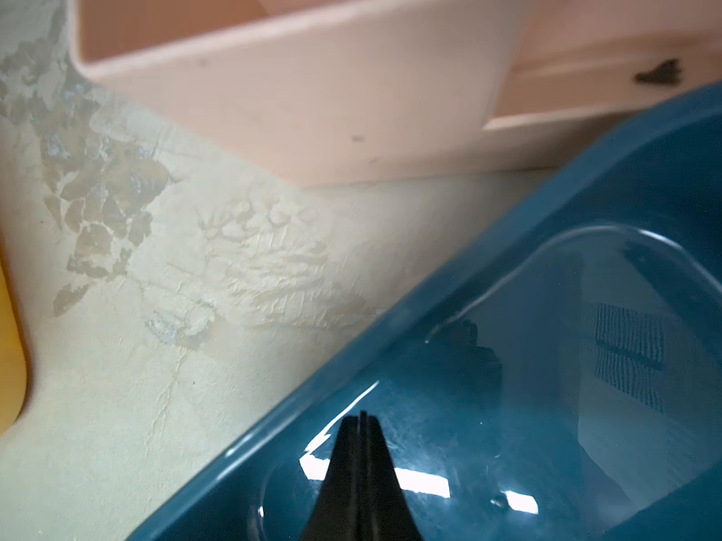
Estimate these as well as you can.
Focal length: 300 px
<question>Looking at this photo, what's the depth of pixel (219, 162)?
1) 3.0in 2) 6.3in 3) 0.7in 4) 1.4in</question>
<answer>2</answer>
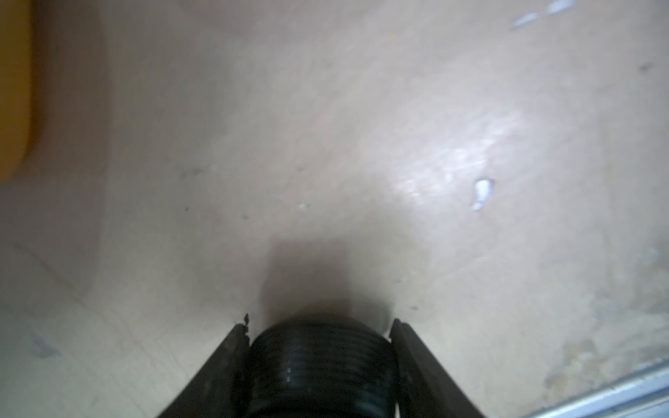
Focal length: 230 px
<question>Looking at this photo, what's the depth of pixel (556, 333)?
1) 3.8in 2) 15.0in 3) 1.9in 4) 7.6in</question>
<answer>1</answer>
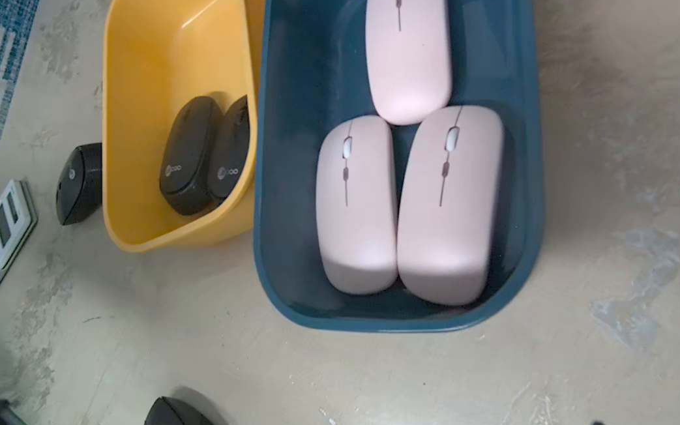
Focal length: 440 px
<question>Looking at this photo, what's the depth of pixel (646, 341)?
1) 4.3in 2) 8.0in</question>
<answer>2</answer>
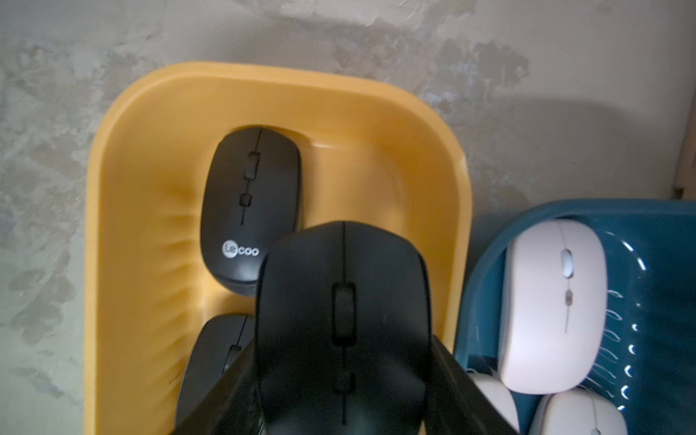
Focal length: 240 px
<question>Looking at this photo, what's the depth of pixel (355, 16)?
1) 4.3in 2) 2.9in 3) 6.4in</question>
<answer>3</answer>
